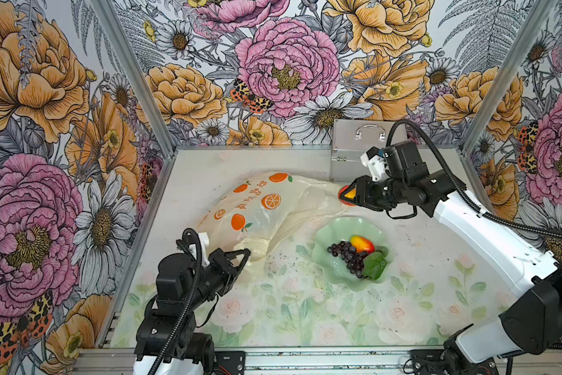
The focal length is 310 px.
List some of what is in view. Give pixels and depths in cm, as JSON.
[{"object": "green leaf grape bunch", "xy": [369, 265], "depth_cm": 84.8}]
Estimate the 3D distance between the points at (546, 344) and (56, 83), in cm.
104.8
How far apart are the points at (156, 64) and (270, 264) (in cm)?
74.2
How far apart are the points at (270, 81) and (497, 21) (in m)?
0.713
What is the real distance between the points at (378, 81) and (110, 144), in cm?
86.5
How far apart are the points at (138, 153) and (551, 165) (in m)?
1.265
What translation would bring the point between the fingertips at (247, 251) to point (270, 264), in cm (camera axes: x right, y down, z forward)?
3.5, 8.4, 17.9
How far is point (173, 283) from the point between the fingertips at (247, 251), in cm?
23.0
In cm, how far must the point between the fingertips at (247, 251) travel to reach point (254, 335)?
23.6
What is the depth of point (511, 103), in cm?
102.7
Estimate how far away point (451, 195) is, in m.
0.543
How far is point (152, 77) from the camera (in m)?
1.049
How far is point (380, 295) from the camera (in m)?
0.867
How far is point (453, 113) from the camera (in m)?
1.173
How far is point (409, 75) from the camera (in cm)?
104.7
